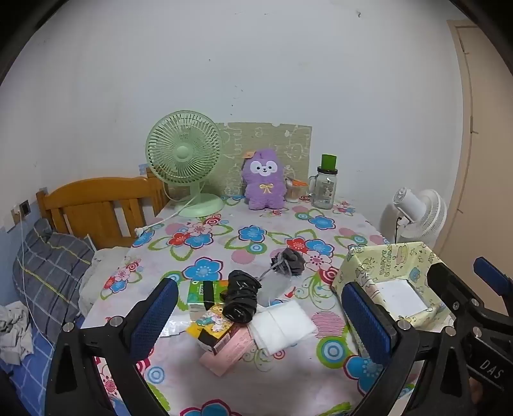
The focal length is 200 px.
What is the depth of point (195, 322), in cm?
24.0
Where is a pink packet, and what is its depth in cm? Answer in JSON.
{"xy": [218, 363], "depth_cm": 20.9}
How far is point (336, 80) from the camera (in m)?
0.579
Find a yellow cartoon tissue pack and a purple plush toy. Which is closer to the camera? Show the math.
Yellow cartoon tissue pack: at (212, 330), depth ≈ 23.1 cm
Purple plush toy: at (262, 172), depth ≈ 64.0 cm
Comparison: 23.1 < 64.0
Closer to the camera: yellow cartoon tissue pack
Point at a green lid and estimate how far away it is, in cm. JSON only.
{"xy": [328, 161], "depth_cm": 60.4}
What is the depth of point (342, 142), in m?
0.704
